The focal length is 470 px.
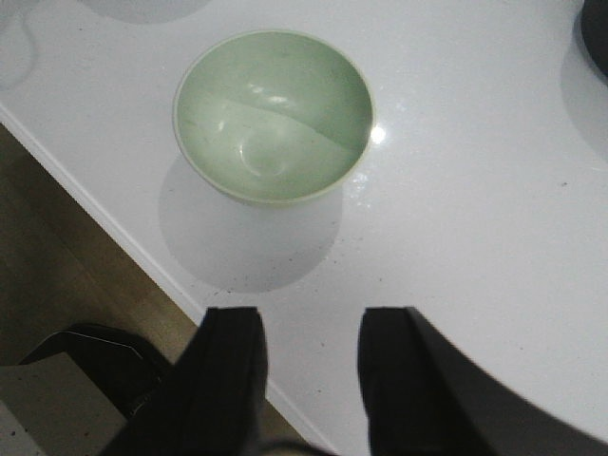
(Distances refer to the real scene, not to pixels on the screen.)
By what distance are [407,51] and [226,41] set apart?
0.567 ft

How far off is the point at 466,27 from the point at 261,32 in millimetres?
207

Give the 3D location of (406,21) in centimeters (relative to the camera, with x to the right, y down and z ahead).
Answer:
(9.4, -17.5, 42.1)

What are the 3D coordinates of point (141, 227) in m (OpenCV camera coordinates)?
(-0.115, 0.008, 0.338)

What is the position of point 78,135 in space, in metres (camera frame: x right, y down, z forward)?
(-0.170, -0.063, 0.361)

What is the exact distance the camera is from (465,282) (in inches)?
13.28

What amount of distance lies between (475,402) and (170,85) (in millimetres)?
361

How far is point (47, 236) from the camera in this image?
1.106m

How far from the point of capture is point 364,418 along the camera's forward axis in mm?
302

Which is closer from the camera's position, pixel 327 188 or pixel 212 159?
pixel 327 188

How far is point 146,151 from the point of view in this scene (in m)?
0.359

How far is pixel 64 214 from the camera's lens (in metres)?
1.127

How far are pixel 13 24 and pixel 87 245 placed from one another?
786mm

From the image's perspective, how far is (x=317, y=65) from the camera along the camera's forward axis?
0.333m

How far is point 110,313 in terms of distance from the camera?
3.443 ft

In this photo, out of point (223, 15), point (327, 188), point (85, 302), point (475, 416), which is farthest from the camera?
point (85, 302)

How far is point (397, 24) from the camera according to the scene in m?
0.419

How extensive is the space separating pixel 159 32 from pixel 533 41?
0.328m

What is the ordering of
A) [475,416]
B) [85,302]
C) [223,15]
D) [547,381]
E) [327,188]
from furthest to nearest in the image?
[85,302] → [223,15] → [547,381] → [327,188] → [475,416]

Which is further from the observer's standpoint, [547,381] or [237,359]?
[547,381]

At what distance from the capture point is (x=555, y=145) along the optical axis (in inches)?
15.04

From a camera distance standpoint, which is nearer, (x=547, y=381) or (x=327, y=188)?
(x=327, y=188)

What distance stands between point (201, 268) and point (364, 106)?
0.158 metres
